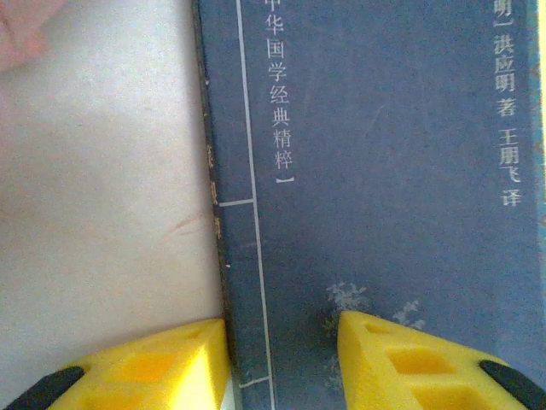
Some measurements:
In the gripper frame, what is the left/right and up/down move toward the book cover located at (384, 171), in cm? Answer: right 2.9, then up 4.0
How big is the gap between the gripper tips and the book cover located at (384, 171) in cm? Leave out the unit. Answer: 5.3
